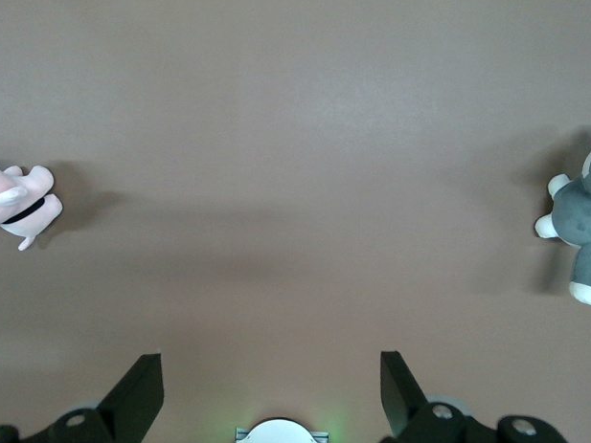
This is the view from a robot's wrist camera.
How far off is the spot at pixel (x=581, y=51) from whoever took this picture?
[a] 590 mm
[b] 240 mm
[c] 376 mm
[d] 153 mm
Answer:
[a]
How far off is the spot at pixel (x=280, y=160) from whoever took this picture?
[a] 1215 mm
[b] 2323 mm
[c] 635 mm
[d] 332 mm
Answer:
[c]
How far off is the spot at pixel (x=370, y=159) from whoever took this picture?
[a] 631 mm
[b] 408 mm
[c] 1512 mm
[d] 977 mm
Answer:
[a]
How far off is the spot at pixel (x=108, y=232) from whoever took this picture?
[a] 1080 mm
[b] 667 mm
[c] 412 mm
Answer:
[b]
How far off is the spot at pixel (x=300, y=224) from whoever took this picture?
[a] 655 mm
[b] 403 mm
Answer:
[a]
